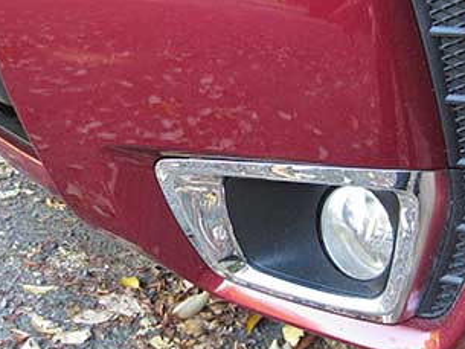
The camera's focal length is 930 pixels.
Please compute the straight-line distance between the fog light seen at column 357, row 232 and the chrome accent trim seen at column 229, row 256. (in cm) 12.2
Please compute the straight-line distance between the spot at pixel column 64, row 104 and the black plastic vent trim seen at column 445, row 70. (in cm) 34.8
Please compute the straight-line distance between the spot at pixel column 371, row 296 and the spot at pixel column 176, row 9. (in cm) 29.7
How do the fog light seen at column 357, row 232 and the black plastic vent trim seen at column 445, row 70 compare, which is closer to the camera? black plastic vent trim
I'd like the distance from the camera to the chrome accent trim seen at column 229, row 256. (in cm) 85.8
Report the depth value at the spot at pixel column 371, row 296. (in cm) 80.4
Is the spot at pixel column 64, row 104 more than 50 centimetres from where the picture was taken? yes
